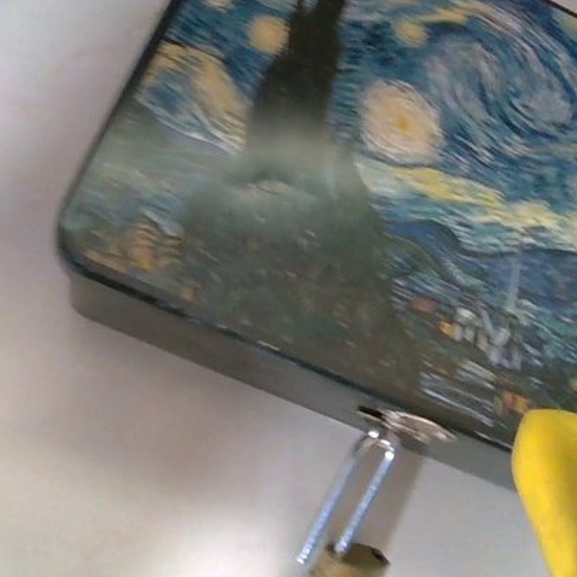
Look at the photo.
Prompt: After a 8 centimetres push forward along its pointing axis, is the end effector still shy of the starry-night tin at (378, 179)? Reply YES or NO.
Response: YES

